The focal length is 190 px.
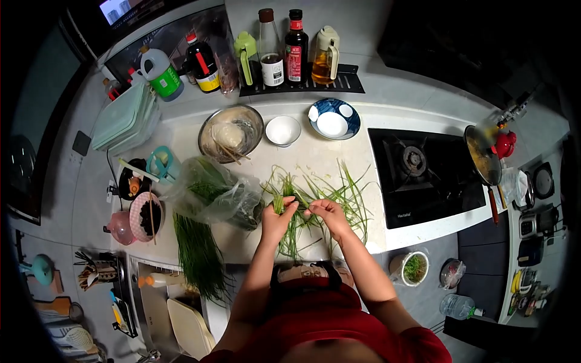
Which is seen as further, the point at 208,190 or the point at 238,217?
the point at 208,190

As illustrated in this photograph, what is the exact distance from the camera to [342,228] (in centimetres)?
41.6

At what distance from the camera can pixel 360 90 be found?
525 millimetres

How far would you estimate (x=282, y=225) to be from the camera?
41.0cm

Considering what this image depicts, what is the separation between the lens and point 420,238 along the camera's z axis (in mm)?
601

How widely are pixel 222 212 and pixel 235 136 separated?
1.076 feet

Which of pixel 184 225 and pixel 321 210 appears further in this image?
pixel 184 225

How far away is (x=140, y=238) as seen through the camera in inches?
21.36

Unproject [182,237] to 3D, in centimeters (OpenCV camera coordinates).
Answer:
(-37.8, 19.2, 55.5)

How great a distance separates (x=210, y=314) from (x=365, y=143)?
3.016ft

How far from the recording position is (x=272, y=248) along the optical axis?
39.0 centimetres

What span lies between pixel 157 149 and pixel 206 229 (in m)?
0.412

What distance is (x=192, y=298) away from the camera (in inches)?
27.88

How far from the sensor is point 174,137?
77.5cm

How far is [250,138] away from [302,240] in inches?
17.49

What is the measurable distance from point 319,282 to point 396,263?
118.3cm

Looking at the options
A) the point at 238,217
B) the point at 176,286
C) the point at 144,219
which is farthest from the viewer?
the point at 176,286

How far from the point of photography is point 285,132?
27.56 inches

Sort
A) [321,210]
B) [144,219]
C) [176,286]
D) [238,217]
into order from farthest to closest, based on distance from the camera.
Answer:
1. [176,286]
2. [144,219]
3. [238,217]
4. [321,210]

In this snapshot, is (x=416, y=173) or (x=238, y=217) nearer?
(x=238, y=217)

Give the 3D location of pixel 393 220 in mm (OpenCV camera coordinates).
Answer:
(397, 143, 627)

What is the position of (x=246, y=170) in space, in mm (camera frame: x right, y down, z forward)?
(-166, -49, 695)

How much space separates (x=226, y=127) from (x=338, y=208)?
1.725ft
